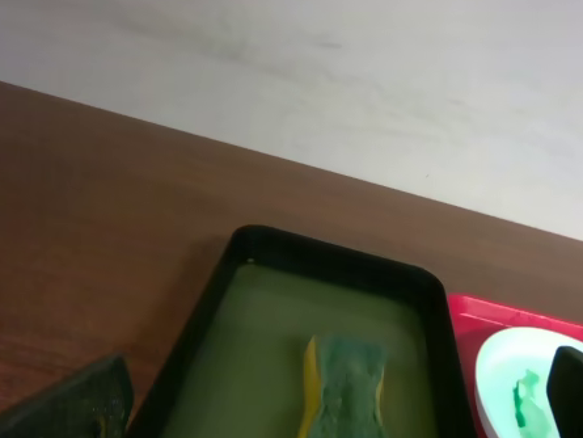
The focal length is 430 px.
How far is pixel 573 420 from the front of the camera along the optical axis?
0.079m

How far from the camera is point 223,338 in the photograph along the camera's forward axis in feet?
1.042

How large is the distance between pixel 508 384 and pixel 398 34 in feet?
1.403

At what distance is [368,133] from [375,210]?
119mm

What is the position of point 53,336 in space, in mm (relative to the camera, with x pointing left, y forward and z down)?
(155, 298, 77)

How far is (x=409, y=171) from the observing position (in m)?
0.617

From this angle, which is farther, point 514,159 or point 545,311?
point 514,159

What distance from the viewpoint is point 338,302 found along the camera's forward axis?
1.235 ft

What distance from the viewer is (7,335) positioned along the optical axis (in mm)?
292

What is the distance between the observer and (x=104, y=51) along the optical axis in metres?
0.607

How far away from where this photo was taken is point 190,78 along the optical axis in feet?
1.986

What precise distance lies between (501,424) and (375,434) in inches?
4.60

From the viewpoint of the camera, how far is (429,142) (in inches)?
23.31

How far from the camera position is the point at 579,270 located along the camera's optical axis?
0.539 meters

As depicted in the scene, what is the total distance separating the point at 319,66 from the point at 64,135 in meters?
0.326

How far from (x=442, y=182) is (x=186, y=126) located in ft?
1.262

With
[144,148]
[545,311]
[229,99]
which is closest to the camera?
[545,311]

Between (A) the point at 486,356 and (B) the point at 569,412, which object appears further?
(A) the point at 486,356

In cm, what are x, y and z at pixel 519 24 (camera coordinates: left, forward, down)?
(-28.6, 50.3, -24.5)

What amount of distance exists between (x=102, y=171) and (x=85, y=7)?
0.245 meters

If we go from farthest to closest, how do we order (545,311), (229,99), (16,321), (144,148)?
(229,99) > (144,148) > (545,311) > (16,321)

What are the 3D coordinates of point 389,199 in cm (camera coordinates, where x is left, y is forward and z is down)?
(-14.1, 59.5, -2.7)

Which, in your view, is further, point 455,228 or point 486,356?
point 455,228
